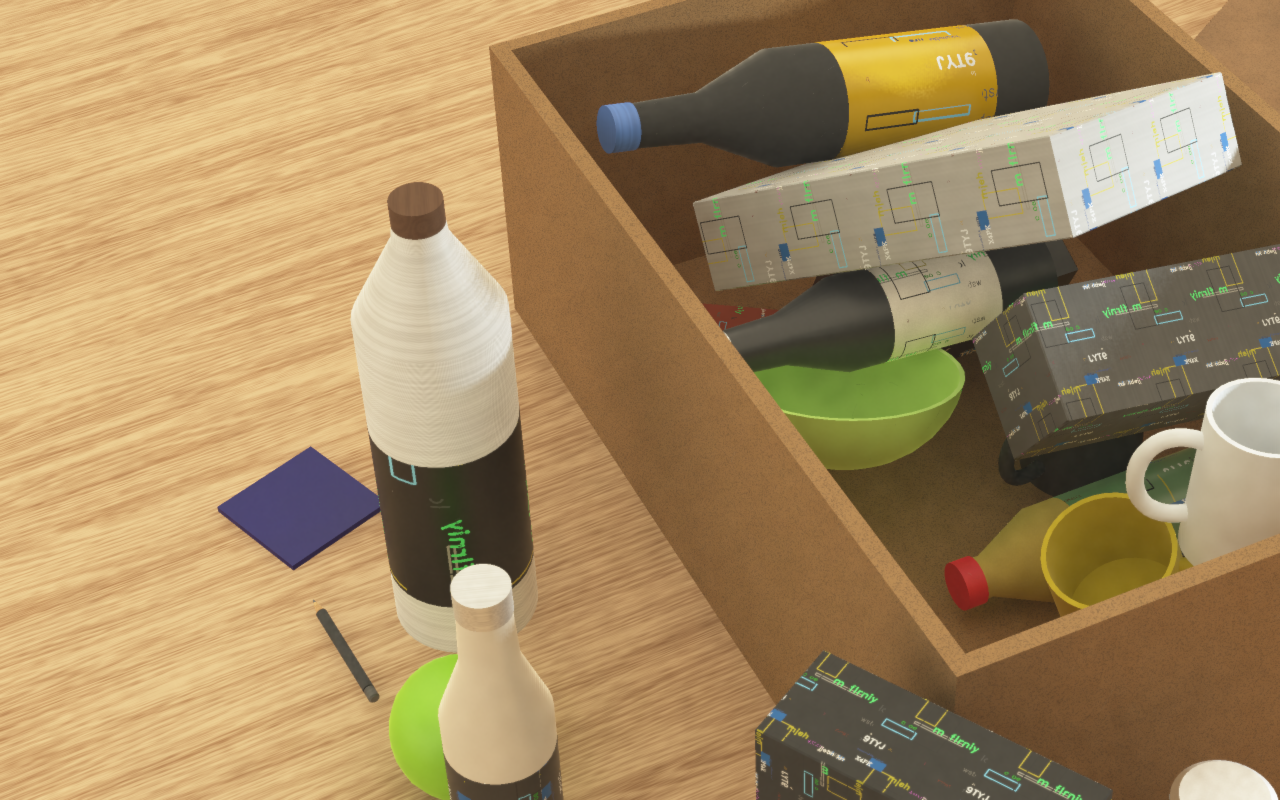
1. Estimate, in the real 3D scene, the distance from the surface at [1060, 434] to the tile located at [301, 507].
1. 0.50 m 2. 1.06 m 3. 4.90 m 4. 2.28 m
1. 0.50 m
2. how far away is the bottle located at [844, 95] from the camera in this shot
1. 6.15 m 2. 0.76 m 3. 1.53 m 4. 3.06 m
3. 1.53 m
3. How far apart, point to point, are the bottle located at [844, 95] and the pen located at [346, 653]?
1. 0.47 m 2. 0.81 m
1. 0.47 m
